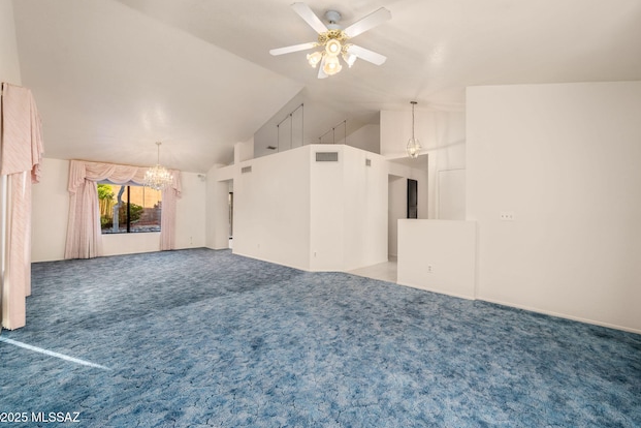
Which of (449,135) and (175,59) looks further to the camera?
(449,135)

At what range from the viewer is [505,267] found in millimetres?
3768

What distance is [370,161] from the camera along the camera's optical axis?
20.5 feet

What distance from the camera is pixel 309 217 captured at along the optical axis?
5.78 meters

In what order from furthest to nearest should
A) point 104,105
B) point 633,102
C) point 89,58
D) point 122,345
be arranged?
point 104,105, point 89,58, point 633,102, point 122,345

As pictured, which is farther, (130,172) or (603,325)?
(130,172)

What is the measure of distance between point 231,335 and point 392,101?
5239mm

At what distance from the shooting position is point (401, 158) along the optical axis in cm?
648

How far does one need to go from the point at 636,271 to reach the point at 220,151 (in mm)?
8770

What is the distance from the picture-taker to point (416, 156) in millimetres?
5880

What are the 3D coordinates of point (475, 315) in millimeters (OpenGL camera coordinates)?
(1898, -1247, -3330)

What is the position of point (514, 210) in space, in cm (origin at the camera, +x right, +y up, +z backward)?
(263, 5, -370)

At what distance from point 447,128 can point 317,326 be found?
16.3ft

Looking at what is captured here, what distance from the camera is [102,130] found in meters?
6.14

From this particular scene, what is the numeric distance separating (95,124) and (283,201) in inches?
170

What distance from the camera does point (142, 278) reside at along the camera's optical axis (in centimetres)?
507

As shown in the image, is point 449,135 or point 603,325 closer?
point 603,325

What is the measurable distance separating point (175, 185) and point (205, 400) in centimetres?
822

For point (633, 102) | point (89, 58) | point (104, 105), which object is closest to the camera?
point (633, 102)

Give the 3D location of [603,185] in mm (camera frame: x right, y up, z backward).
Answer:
(3300, 331, -3187)

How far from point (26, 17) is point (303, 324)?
5.19m

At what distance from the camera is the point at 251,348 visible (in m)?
2.51

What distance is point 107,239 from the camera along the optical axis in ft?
25.3
